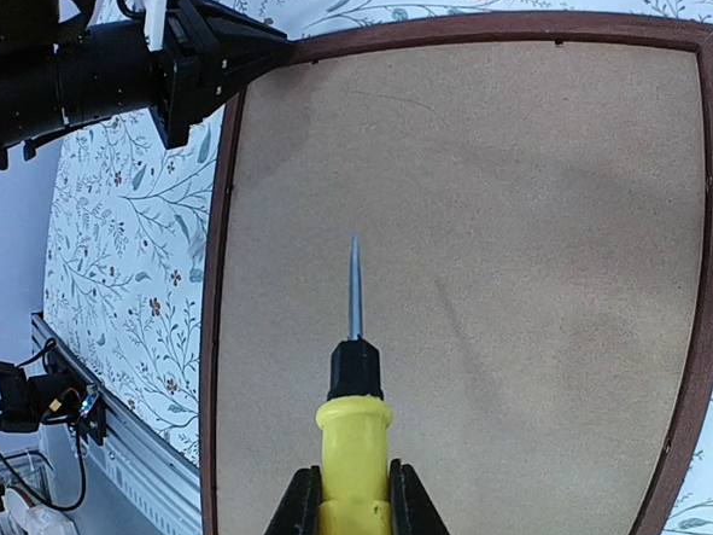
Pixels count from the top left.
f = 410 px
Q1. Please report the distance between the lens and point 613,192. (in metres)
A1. I'd say 0.174 metres.

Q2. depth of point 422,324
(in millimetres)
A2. Maybe 224 millimetres.

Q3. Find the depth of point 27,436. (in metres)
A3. The depth is 0.582 metres.

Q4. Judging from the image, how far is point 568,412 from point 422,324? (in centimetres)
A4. Straight line: 9.4 centimetres.

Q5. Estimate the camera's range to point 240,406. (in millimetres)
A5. Point 240,406 sits about 292 millimetres away.

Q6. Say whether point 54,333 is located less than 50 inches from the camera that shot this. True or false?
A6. True

